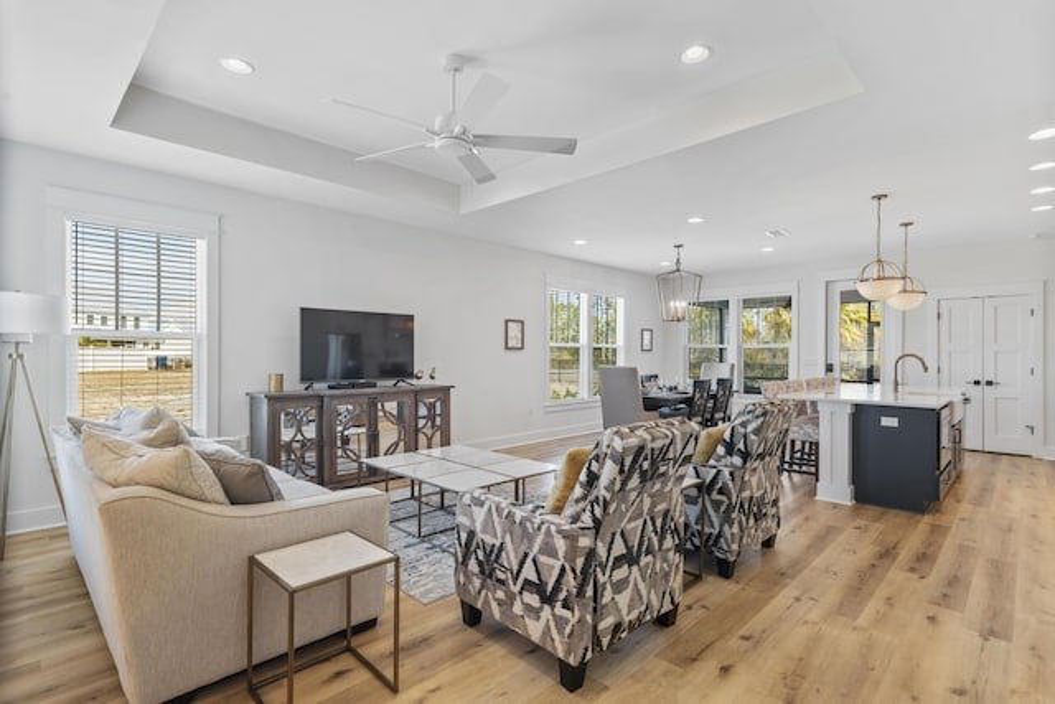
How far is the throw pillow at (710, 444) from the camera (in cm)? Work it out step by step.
Opposite edges: (722, 424), (697, 464)
Physical size ≈ 26.7 cm
Size in the image = √((722 − 697)² + (464 − 424)²) = 47 px
Focal length ≈ 540 px
Distance from the camera = focal length × physical size / size in the image = 540 × 26.7 / 47 = 306.8 cm
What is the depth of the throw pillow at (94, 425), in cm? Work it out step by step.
Opposite edges: (67, 421), (119, 430)
Physical size ≈ 27.6 cm
Size in the image = √((119 − 67)² + (430 − 421)²) = 53 px
Distance from the camera = focal length × physical size / size in the image = 540 × 27.6 / 53 = 281.2 cm
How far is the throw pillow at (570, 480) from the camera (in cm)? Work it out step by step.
Opposite edges: (581, 447), (549, 513)
Physical size ≈ 29.4 cm
Size in the image = √((581 − 549)² + (513 − 447)²) = 73 px
Distance from the camera = focal length × physical size / size in the image = 540 × 29.4 / 73 = 217.5 cm
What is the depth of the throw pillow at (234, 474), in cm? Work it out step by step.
Opposite edges: (196, 447), (282, 499)
Physical size ≈ 38.4 cm
Size in the image = √((282 − 196)² + (499 − 447)²) = 100 px
Distance from the camera = focal length × physical size / size in the image = 540 × 38.4 / 100 = 207.4 cm
